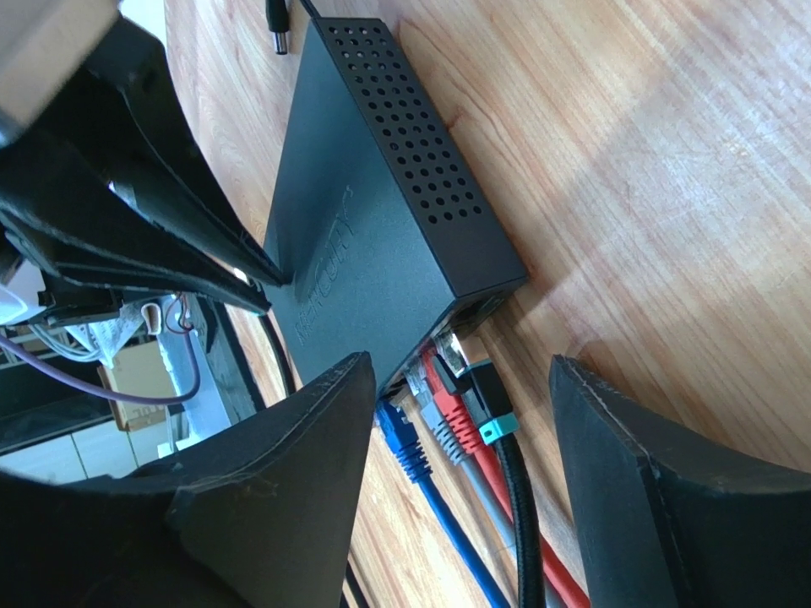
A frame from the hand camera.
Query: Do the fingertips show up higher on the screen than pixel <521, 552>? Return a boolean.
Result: true
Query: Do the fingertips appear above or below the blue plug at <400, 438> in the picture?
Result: above
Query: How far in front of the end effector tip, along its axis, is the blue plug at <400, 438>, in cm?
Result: 1.2 cm
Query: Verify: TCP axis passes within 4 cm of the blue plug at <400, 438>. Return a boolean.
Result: false
